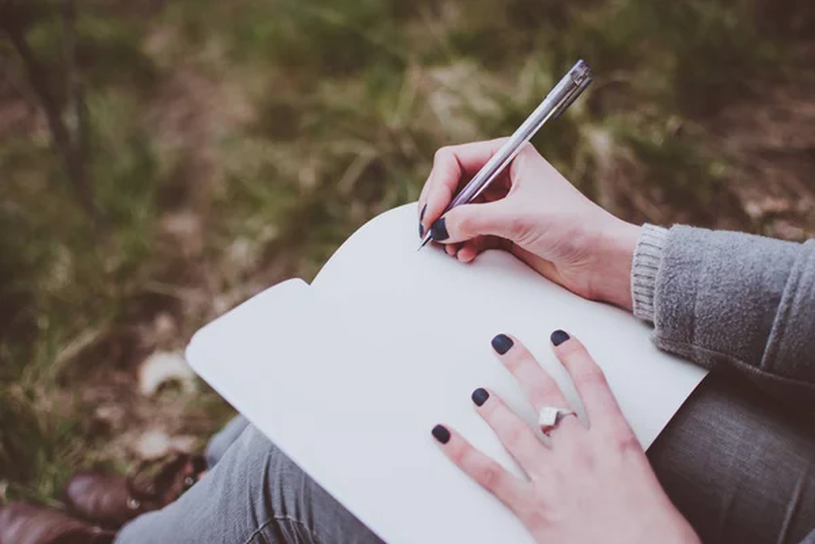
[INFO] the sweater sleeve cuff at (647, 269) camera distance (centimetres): 70.1
